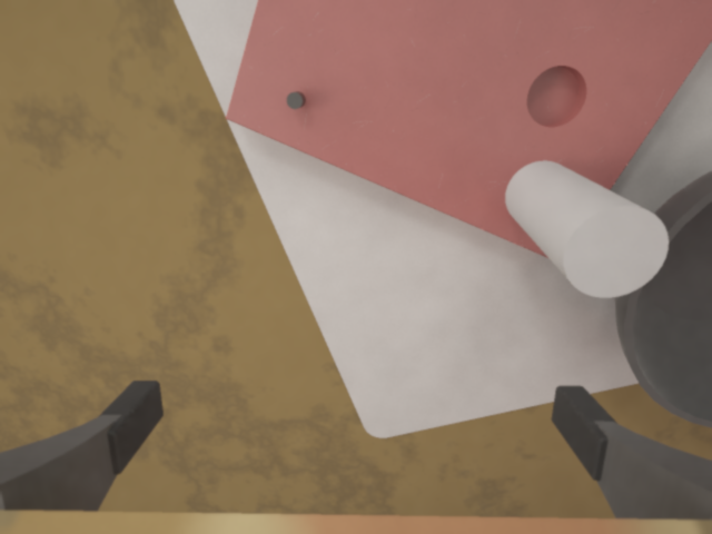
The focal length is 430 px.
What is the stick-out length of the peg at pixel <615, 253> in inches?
2.5 in
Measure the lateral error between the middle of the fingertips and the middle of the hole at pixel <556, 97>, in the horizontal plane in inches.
4.0 in
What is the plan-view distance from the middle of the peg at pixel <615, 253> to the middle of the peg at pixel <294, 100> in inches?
4.0 in
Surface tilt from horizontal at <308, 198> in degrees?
0 deg
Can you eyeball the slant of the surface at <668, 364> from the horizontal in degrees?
60 deg
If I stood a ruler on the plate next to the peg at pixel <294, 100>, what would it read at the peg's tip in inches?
0.3 in
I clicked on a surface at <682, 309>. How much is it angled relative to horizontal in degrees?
7 deg
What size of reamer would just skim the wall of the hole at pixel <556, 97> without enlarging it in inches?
0.8 in
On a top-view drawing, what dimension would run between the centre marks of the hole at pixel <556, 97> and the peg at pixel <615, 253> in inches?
1.4 in
